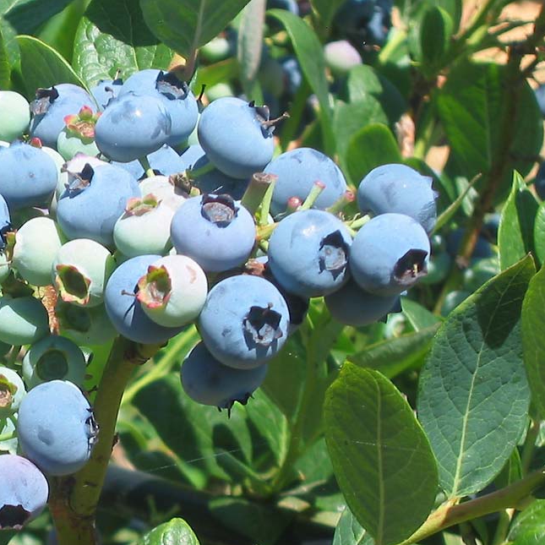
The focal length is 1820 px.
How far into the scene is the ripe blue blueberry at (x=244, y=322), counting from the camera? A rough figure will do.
28 cm
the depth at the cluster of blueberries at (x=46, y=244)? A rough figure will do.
29 cm
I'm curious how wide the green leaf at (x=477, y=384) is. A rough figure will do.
2 cm
